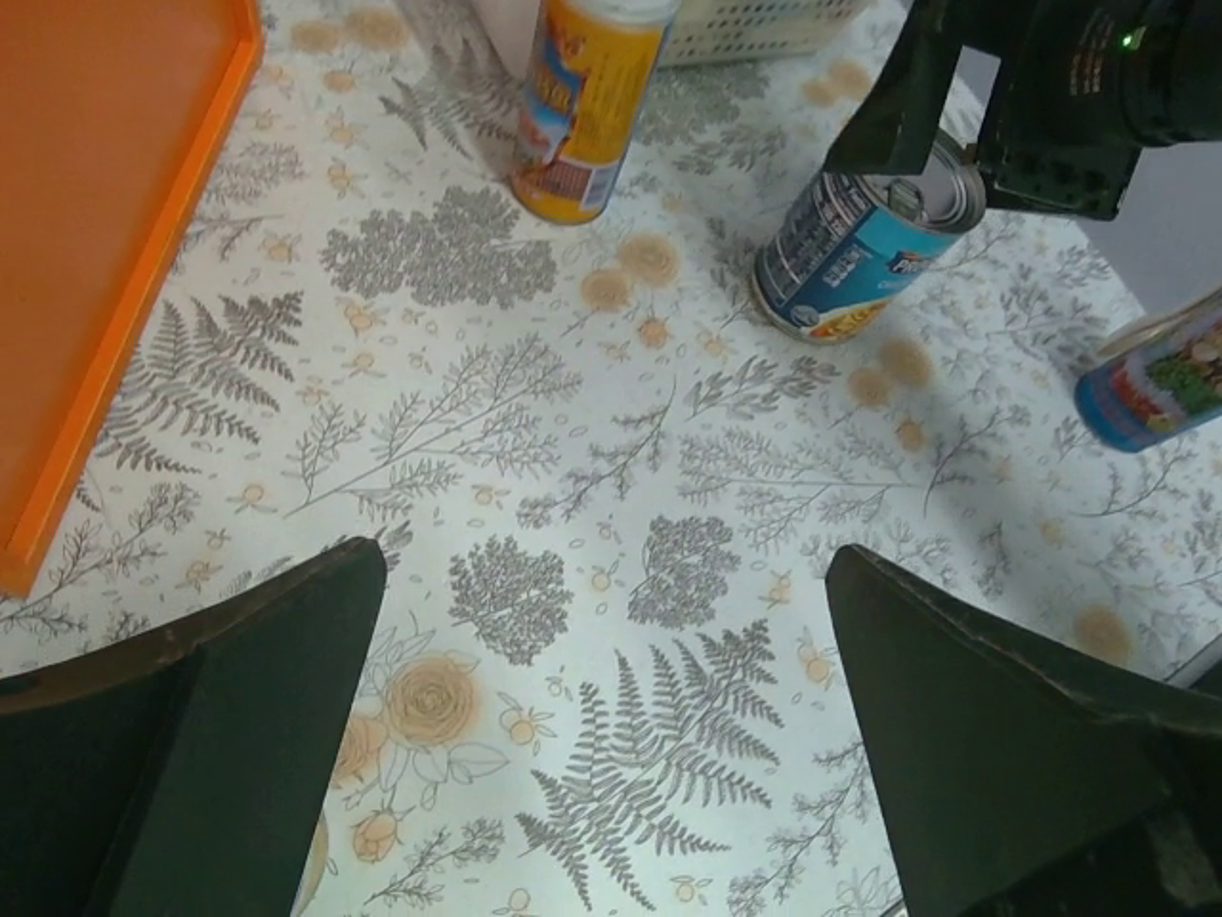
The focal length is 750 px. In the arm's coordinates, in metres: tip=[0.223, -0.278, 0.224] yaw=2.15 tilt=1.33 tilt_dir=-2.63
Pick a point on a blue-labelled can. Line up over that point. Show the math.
Blue-labelled can: pixel (860, 237)
Where the gripper would land: (469, 707)
Gap right in the picture ≈ 0.170 m
Gap up in the picture ≈ 0.229 m
Picture right, in the arm's axes = (cos(yaw), sin(yaw)) = (cos(2.15), sin(2.15)) = (-0.547, 0.837)
Picture up, in the arm's axes = (-sin(yaw), cos(yaw)) = (-0.837, -0.547)
Move = gap right × picture right + gap up × picture up = 0.170 × (-0.547, 0.837) + 0.229 × (-0.837, -0.547) = (-0.285, 0.017) m
Target = tip + move = (0.223, -0.278) + (-0.285, 0.017) = (-0.062, -0.261) m
Length of the move = √((-0.285)² + 0.017²) = 0.286 m
Lined up before the move (within 0.02 m)? 0.286 ≥ 0.02, so no
